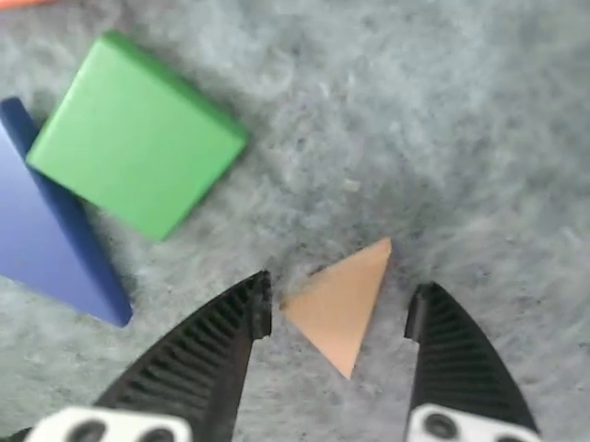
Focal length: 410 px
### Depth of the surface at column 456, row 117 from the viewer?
9.6 cm

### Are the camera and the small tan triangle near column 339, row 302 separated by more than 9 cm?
yes

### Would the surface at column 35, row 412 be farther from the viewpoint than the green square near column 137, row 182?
yes

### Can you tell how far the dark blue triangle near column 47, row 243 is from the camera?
10.9 cm

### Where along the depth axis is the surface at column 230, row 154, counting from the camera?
9.4 cm

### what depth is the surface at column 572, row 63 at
8.9 cm

